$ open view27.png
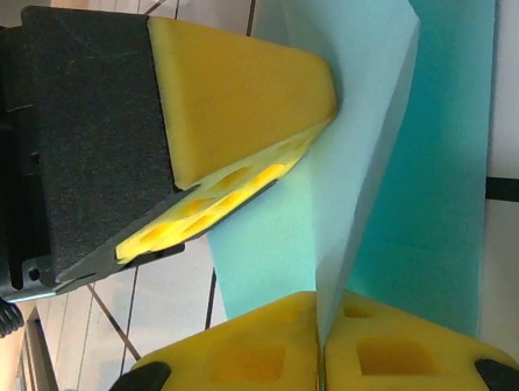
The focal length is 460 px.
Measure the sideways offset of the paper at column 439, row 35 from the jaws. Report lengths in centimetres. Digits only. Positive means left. -2.6
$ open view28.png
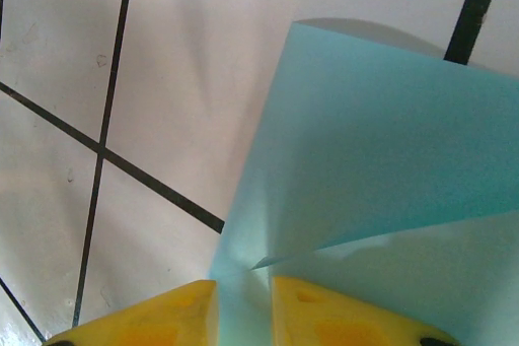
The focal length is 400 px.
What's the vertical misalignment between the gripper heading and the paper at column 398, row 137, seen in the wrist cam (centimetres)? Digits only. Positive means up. 4.1
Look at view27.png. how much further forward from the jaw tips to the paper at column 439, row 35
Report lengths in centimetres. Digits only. 3.1
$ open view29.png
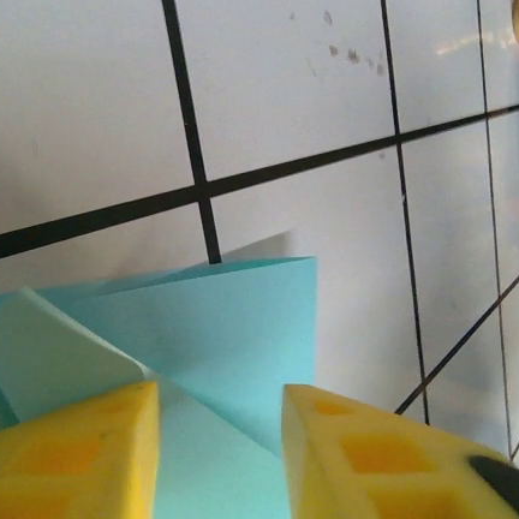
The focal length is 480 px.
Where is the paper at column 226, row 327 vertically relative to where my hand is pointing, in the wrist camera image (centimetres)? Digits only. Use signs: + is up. 0.3
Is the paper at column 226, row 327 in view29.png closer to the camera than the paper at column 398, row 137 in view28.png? No
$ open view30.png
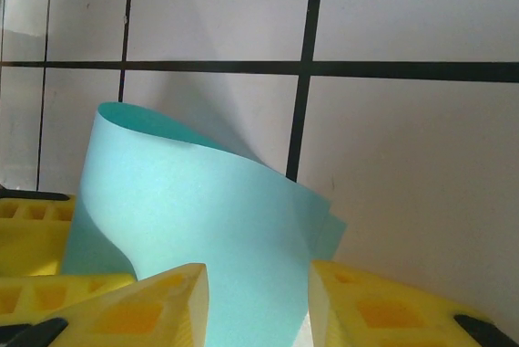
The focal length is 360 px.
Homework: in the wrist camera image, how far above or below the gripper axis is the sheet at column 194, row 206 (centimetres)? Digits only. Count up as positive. 0.5
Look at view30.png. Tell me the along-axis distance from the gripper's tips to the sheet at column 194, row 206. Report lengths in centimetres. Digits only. 2.5
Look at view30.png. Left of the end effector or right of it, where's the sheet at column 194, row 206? left
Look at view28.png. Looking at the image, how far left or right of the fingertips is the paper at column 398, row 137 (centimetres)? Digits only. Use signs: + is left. -2.8
